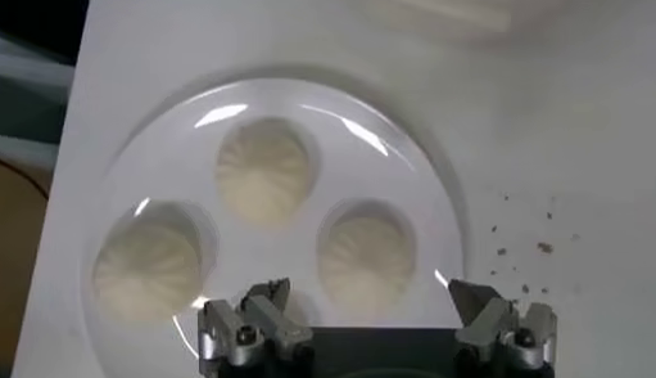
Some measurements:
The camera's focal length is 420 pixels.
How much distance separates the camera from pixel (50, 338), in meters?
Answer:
I'd estimate 0.372m.
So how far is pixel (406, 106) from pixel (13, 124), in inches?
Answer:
The distance is about 35.6in.
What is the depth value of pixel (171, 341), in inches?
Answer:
14.3in.
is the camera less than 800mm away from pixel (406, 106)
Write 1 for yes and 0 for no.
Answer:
1
